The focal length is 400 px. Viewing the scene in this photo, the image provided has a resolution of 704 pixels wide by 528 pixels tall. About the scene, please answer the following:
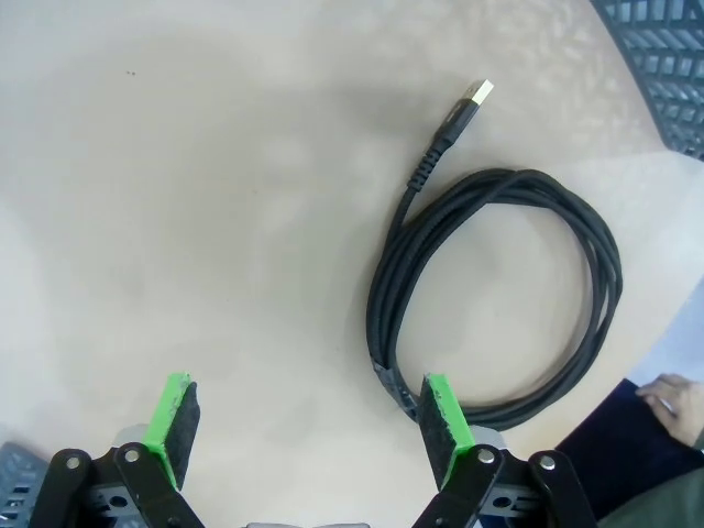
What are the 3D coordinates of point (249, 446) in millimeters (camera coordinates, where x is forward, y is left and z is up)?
(211, 60, -99)

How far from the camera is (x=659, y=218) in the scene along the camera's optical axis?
0.213 metres

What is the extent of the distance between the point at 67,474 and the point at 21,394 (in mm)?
166

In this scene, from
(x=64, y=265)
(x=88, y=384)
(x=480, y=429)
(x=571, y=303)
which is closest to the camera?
(x=480, y=429)

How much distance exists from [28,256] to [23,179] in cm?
3.8

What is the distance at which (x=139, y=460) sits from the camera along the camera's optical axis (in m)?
0.079

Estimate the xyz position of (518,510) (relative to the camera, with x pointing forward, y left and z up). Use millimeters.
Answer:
(85, -43, -61)

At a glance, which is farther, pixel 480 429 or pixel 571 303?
pixel 571 303

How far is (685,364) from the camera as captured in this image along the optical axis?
1.551 metres

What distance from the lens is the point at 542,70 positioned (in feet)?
0.539

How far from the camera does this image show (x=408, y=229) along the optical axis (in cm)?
17.4

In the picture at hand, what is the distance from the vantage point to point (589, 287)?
21.9 centimetres

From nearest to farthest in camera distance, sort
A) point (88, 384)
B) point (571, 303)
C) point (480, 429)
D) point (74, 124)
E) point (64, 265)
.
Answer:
point (480, 429) < point (74, 124) < point (64, 265) < point (88, 384) < point (571, 303)

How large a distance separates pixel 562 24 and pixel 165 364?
26.7 cm

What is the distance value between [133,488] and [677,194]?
0.325 metres

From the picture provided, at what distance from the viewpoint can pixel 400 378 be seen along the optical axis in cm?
19.8

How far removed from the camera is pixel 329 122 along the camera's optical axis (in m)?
0.158

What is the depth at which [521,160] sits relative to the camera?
0.590 ft

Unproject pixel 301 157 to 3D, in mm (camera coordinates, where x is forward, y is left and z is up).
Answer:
(161, 21, 48)

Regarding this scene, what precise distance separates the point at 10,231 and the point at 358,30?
0.186 m

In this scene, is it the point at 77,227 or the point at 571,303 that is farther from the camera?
the point at 571,303

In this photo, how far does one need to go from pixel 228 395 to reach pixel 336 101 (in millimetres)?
152

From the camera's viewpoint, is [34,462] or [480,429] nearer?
[480,429]
